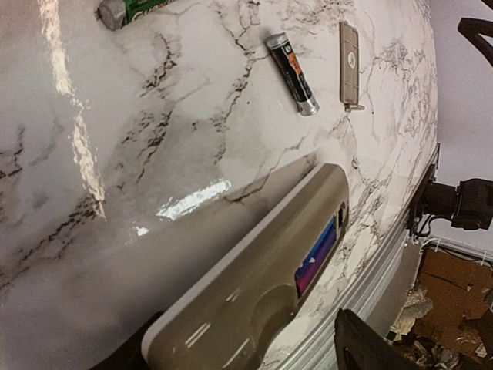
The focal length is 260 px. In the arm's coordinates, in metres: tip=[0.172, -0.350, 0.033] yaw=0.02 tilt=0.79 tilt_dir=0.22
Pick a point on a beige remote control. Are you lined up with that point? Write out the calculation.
Beige remote control: at (254, 297)
Spot straight below the gripper: (254, 325)
Offset right in the image ≈ -0.004 m
Offset up in the image ≈ 0.019 m
Image right, in the arm's axes = (cos(yaw), sin(yaw)) = (cos(0.02), sin(0.02)) = (1.000, 0.020)
Image up, in the arm's axes = (-sin(yaw), cos(yaw)) = (-0.020, 1.000)
Move = offset right × image right + offset up × image up = -0.004 × (1.000, 0.020) + 0.019 × (-0.020, 1.000) = (-0.004, 0.019) m
New position = tip + move = (0.172, -0.350) + (-0.004, 0.019) = (0.168, -0.331) m
Length of the move = √((-0.004)² + 0.019²) = 0.019 m
Lined up (within 0.02 m)? 0.019 < 0.02, so yes
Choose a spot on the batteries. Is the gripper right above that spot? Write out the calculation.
Batteries: at (293, 72)
Spot straight below the gripper: (254, 325)
Offset right in the image ≈ 0.042 m
Offset up in the image ≈ 0.097 m
Image right, in the arm's axes = (cos(yaw), sin(yaw)) = (cos(0.02), sin(0.02)) = (1.000, 0.020)
Image up, in the arm's axes = (-sin(yaw), cos(yaw)) = (-0.020, 1.000)
Move = offset right × image right + offset up × image up = 0.042 × (1.000, 0.020) + 0.097 × (-0.020, 1.000) = (0.040, 0.098) m
New position = tip + move = (0.172, -0.350) + (0.040, 0.098) = (0.212, -0.252) m
Length of the move = √(0.040² + 0.098²) = 0.106 m
Lined up (within 0.02 m)? 0.106 ≥ 0.02, so no
